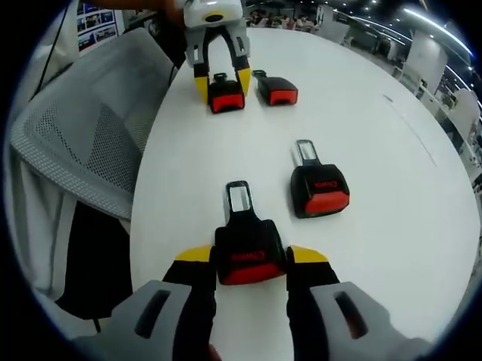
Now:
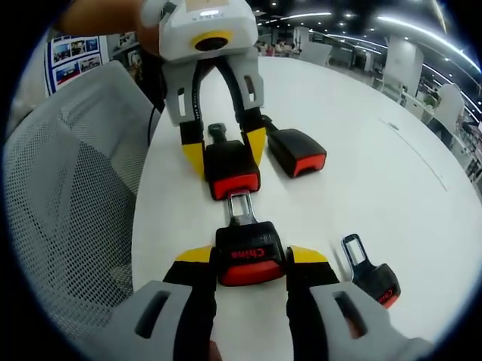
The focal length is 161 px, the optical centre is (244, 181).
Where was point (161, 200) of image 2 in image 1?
[173, 117]
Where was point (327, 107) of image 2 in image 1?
[323, 71]
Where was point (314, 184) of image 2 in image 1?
[288, 113]
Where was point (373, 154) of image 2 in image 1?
[355, 108]
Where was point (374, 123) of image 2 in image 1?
[367, 91]
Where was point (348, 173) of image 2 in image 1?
[323, 113]
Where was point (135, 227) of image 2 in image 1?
[151, 134]
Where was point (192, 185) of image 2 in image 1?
[198, 109]
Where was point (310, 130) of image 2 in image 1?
[298, 83]
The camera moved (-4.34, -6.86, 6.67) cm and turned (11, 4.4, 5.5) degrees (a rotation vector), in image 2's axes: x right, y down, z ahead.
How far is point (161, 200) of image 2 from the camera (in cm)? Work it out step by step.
Same point in image 1: (173, 117)
Lens distortion: too large to triangulate
Depth by eye ≈ 16.9 cm
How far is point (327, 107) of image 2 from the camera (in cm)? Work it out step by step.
Same point in image 1: (323, 71)
Lens distortion: too large to triangulate
Depth by eye ≈ 33.1 cm
